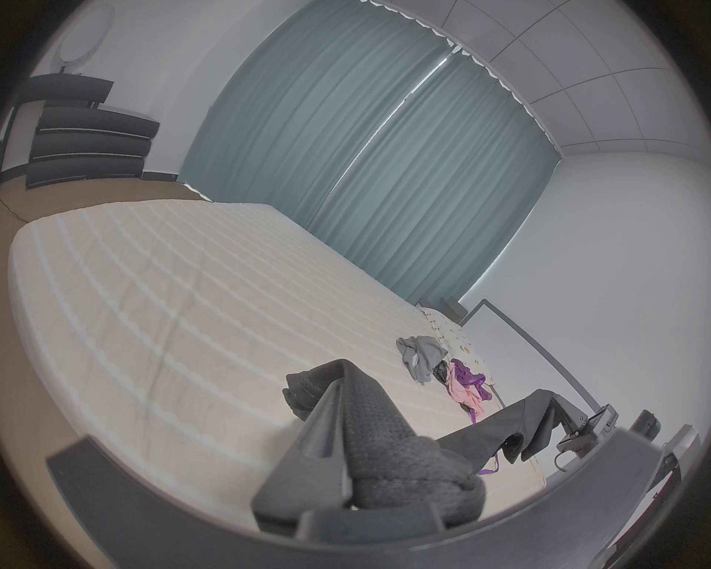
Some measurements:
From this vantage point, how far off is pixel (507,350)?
110 centimetres
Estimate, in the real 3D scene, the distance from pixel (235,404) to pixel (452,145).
211 centimetres
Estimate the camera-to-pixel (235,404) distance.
24 centimetres
